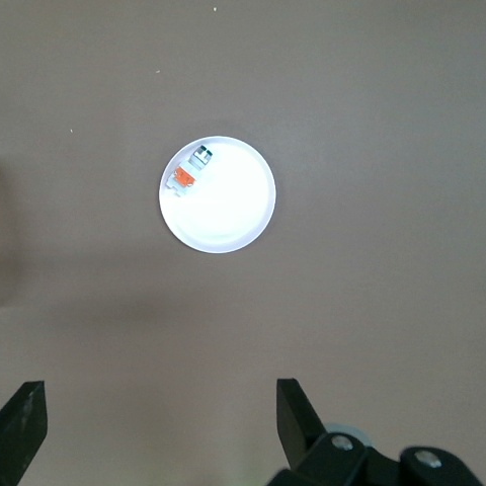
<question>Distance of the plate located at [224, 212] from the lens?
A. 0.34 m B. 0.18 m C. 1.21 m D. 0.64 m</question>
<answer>D.</answer>
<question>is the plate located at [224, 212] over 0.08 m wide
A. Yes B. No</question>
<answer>A.</answer>
